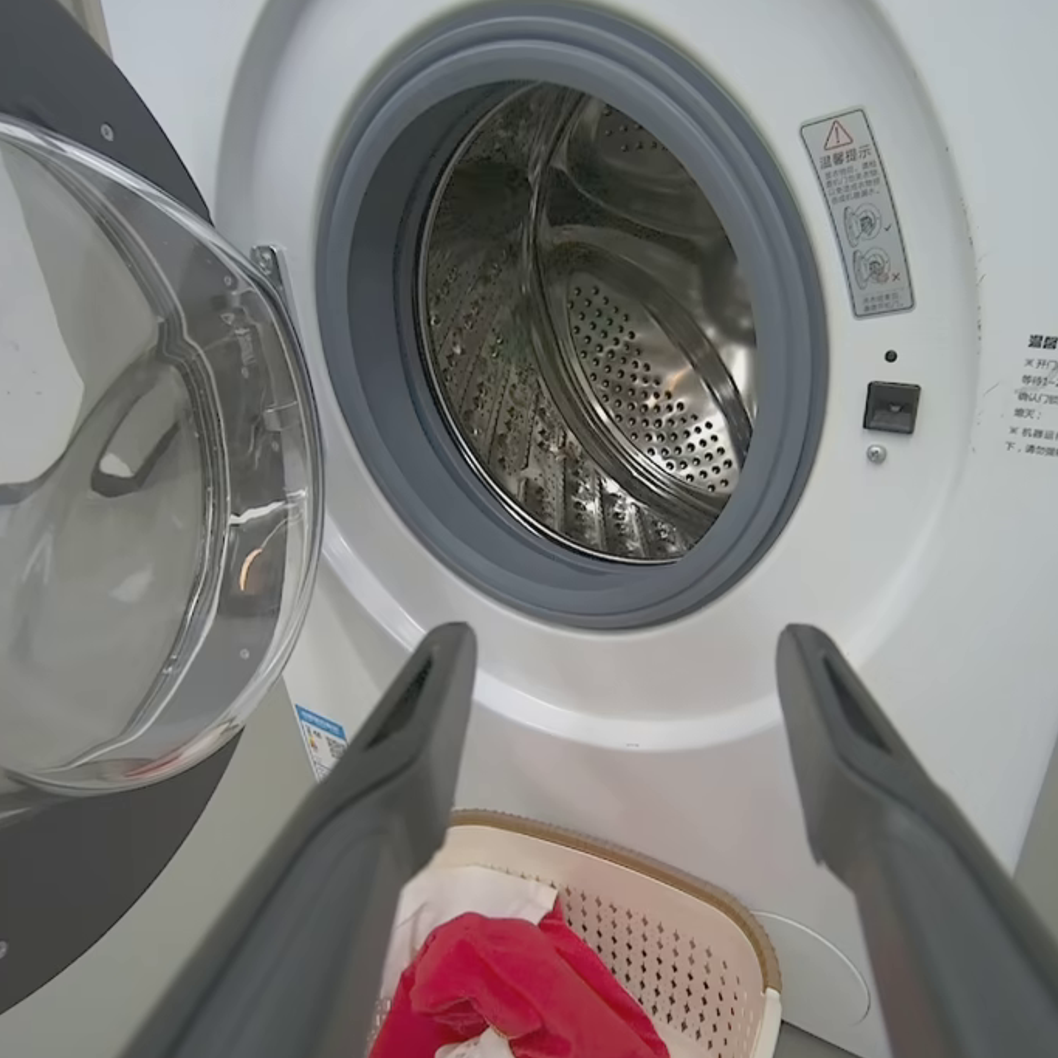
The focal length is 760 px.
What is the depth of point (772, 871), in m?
0.497
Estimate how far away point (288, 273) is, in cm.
52.1
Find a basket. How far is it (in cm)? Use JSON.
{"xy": [682, 944], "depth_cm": 54.5}
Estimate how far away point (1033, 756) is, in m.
0.369
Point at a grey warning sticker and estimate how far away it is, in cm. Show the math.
Position in the image: (840, 141)
Endpoints: (832, 117), (890, 311)
Size in pixels = √((890 − 832)² + (311 − 117)²) = 202 px
Actual size ≈ 8.5 cm
Depth = focal length × actual size ÷ size in pixels = 760 × 8.5 ÷ 202 = 32.0 cm
